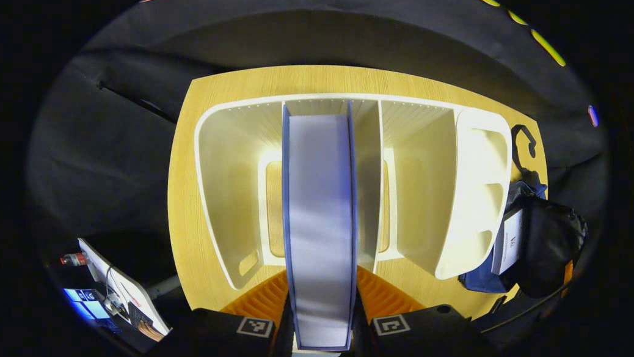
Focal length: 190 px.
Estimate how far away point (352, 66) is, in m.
0.33
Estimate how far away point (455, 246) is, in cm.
18.5
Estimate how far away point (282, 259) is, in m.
0.31
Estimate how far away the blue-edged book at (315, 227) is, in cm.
10.7
